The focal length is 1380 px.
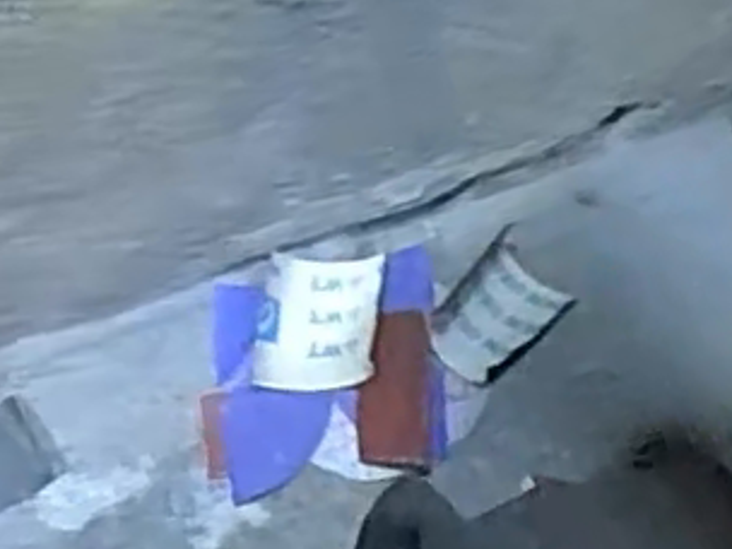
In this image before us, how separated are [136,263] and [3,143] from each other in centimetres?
14.7

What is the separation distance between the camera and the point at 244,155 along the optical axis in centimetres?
78.9

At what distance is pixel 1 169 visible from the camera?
2.375 ft

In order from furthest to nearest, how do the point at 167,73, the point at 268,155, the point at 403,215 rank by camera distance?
the point at 403,215
the point at 268,155
the point at 167,73

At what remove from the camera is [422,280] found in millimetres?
871

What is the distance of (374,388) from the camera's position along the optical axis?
0.842 m

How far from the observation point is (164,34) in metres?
0.688

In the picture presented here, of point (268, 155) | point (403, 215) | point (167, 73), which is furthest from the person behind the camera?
point (403, 215)

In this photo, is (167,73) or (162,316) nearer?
(167,73)

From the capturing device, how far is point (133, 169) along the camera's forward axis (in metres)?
0.759

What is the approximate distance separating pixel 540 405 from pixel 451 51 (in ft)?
0.731

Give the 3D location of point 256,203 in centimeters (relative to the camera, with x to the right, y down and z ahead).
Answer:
(-6.6, -4.3, 83.0)

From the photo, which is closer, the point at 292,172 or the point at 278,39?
the point at 278,39

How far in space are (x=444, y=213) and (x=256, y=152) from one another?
16.3 cm

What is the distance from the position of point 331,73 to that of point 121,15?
138mm

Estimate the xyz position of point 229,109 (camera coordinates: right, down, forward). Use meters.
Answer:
(-0.074, -0.090, 0.753)

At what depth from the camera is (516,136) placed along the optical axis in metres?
0.864

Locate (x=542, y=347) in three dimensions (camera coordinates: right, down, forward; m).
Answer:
(0.109, 0.045, 0.850)

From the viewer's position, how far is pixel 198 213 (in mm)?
815

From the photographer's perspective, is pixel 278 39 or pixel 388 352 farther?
pixel 388 352

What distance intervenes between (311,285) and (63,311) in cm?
15.4

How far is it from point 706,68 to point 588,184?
112mm

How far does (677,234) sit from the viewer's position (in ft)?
3.104
